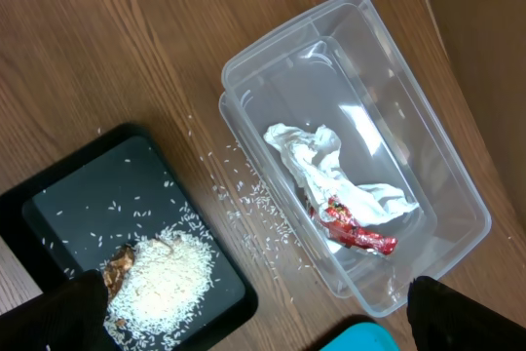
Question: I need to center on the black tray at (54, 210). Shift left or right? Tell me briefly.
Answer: The black tray is positioned to the gripper's left.

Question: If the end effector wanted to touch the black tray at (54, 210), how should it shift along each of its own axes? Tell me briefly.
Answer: Move 24.2 centimeters left, 12.5 centimeters down and 24.3 centimeters forward.

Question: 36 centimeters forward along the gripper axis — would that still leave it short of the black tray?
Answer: No.

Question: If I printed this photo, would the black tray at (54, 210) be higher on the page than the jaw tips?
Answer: Yes.

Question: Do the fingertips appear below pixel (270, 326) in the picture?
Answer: No.

